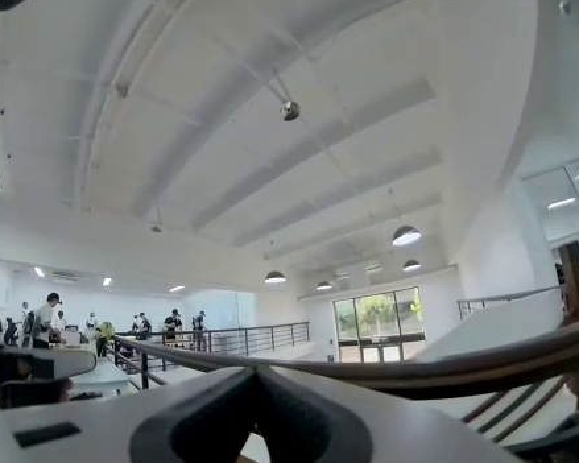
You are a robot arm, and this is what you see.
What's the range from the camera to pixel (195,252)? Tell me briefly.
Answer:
Somewhere near 4.59 m.
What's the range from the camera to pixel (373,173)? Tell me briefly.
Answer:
Somewhere near 3.81 m.
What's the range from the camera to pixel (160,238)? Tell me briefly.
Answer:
Somewhere near 4.03 m.
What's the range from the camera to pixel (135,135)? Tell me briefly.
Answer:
Somewhere near 2.25 m.
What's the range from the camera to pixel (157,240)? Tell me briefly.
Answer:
Somewhere near 3.98 m.
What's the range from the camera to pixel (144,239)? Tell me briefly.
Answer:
Somewhere near 3.76 m.
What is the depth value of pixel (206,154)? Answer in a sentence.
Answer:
It's about 2.97 m away.
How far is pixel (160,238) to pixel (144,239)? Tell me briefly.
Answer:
Roughly 0.37 m in a straight line.
